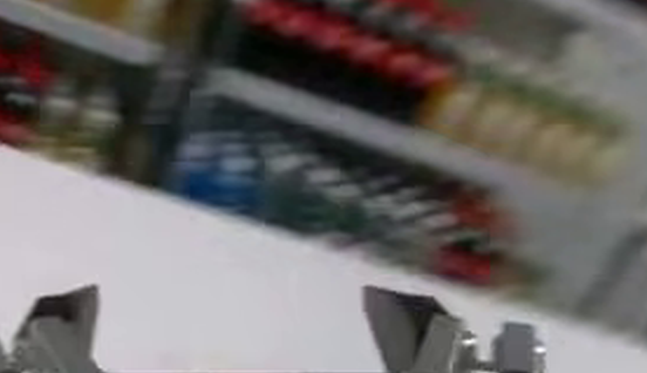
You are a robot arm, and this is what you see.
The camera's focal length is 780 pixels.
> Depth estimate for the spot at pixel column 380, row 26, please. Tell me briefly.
Looks like 1.42 m.
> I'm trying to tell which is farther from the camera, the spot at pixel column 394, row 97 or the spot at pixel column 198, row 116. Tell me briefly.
Looks like the spot at pixel column 394, row 97.
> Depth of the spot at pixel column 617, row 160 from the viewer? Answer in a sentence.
The camera is 1.69 m from the spot at pixel column 617, row 160.
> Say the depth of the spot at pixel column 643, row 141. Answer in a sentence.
It's about 1.68 m away.
